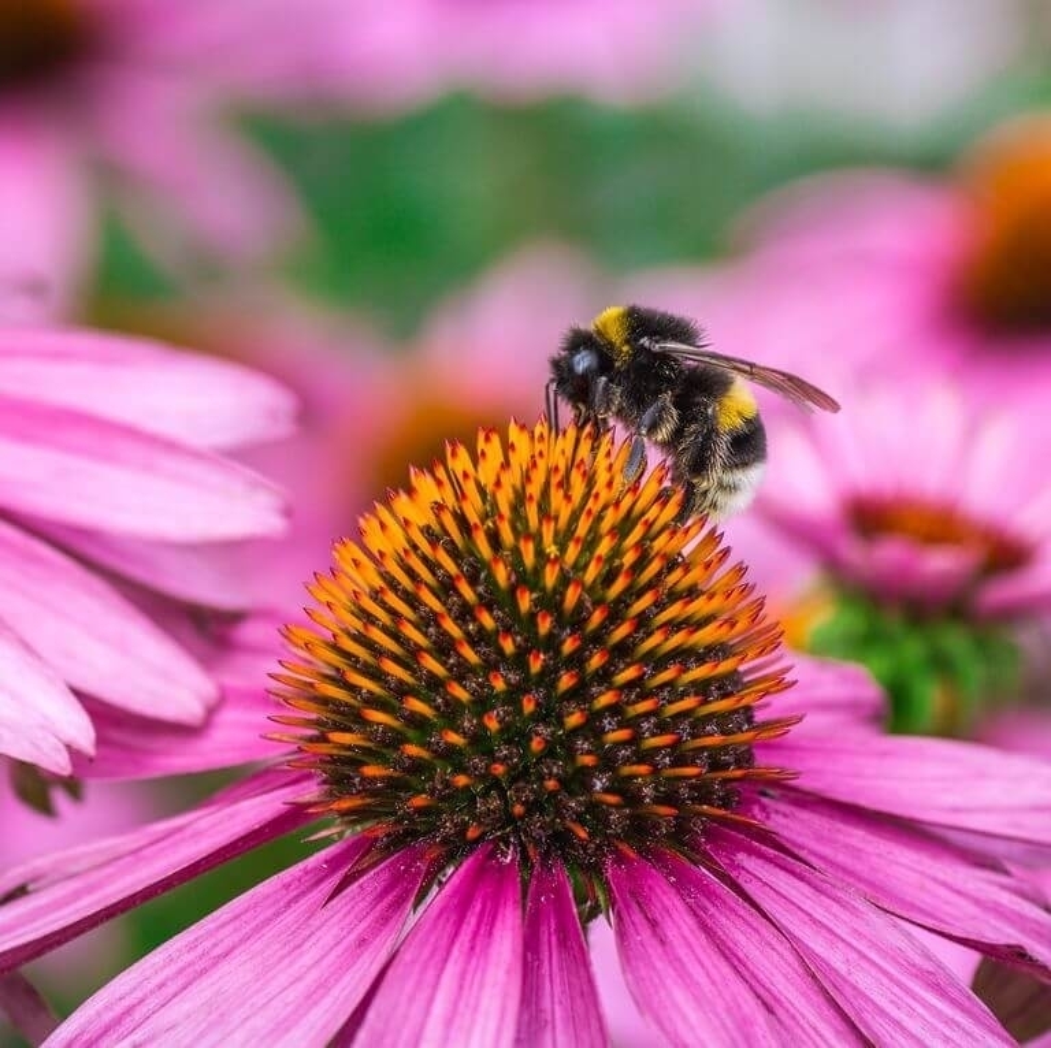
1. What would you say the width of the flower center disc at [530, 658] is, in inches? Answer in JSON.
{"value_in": 1.2}
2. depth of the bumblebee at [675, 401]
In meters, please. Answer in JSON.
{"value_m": 0.193}
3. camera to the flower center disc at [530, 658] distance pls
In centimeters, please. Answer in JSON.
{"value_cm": 16.9}
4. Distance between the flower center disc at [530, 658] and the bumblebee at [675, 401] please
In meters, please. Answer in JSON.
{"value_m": 0.030}
